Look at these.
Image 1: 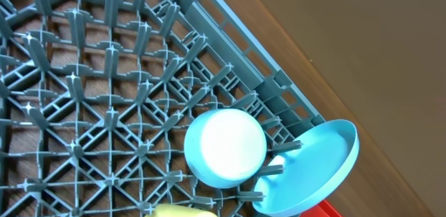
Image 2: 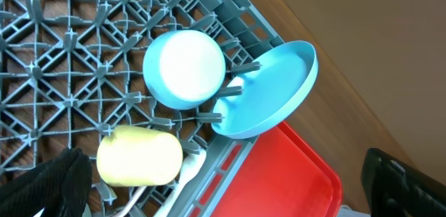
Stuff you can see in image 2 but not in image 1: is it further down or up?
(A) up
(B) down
B
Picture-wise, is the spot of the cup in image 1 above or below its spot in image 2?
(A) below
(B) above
A
